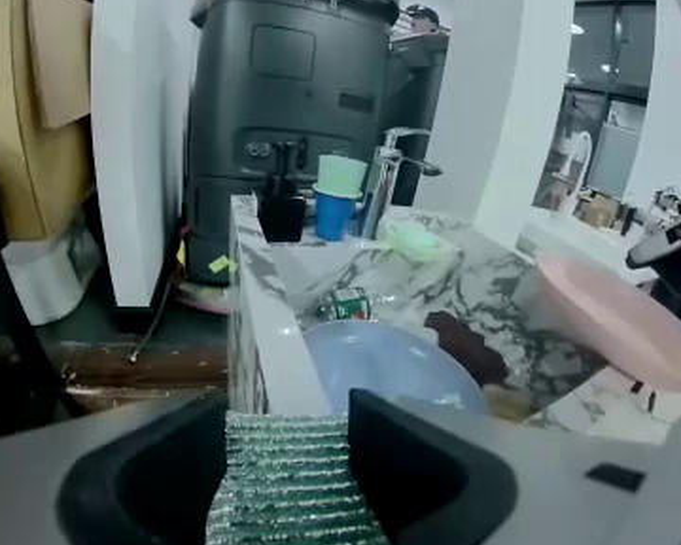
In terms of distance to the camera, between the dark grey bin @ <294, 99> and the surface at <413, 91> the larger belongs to the surface at <413, 91>.
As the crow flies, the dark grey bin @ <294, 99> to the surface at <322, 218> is 428 mm.
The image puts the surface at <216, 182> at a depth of 679 mm.
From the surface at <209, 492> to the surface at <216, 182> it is 738 mm.
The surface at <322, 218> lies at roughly 421 mm from the camera.
